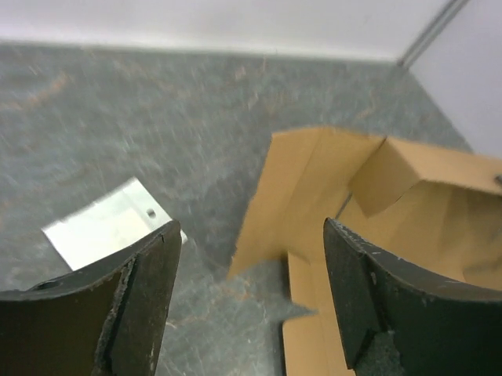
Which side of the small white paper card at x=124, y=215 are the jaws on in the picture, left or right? right
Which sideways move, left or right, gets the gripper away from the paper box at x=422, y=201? left
